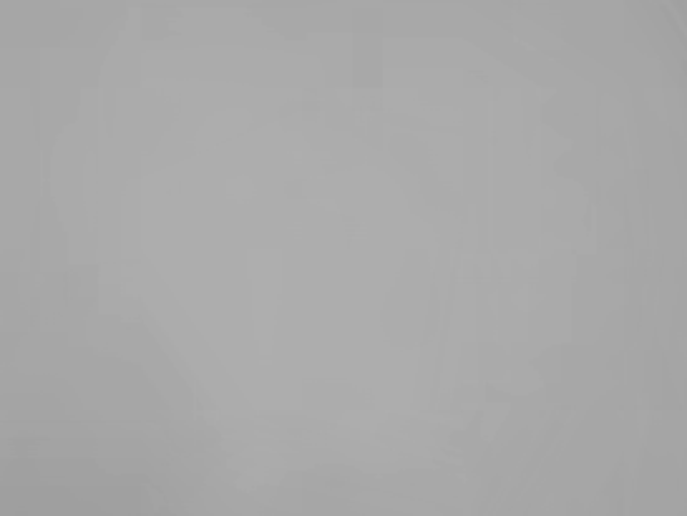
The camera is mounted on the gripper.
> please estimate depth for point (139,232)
50.3 cm.
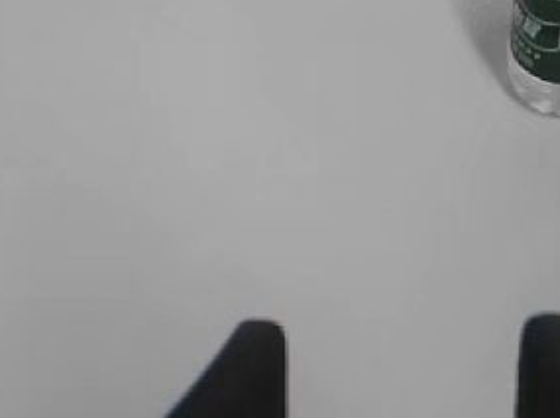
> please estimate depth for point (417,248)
40.8 cm.
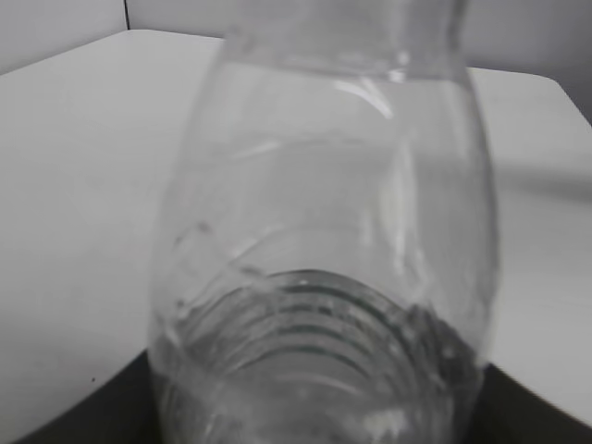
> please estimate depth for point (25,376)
16.6 cm.
